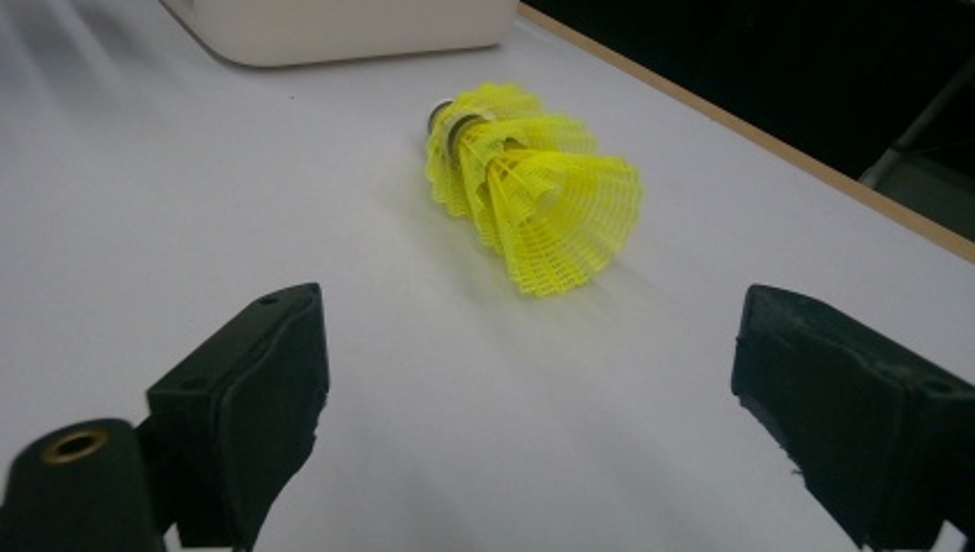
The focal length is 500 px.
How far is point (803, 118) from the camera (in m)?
1.43
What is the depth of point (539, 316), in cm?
20.2
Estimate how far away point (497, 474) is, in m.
0.15
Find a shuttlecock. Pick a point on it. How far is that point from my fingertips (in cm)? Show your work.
Where the fingertips would meet: pixel (526, 305), depth ≈ 11.2 cm
Shuttlecock: pixel (518, 175), depth ≈ 20.0 cm
Ahead = object depth - fingertip depth = 20.0 - 11.2 = 8.8 cm
Right of the fingertips ≈ 0.4 cm
Down from the fingertips ≈ -4.6 cm
Straight-line distance = sqrt(ahead^2 + right^2 + down^2) = sqrt(8.8^2 + 0.4^2 + (-4.6)^2) = 9.9 cm
